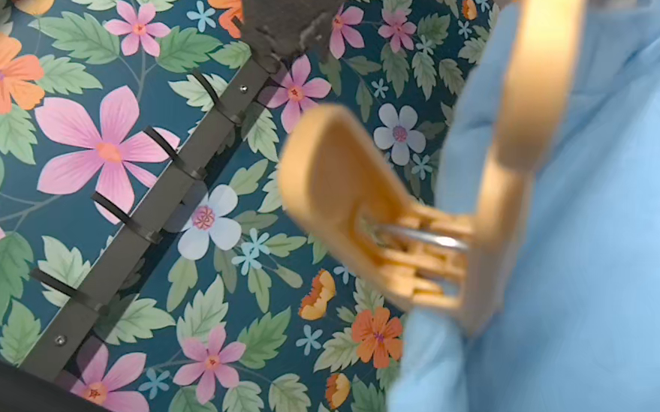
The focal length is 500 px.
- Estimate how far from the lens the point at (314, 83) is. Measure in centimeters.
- 68.5 cm
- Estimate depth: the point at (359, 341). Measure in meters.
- 0.668 m
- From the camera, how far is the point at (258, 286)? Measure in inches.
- 24.7 in
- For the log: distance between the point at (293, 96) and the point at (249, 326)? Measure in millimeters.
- 272 mm
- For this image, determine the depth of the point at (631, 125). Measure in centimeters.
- 9.3 cm
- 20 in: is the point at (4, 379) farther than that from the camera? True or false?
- False
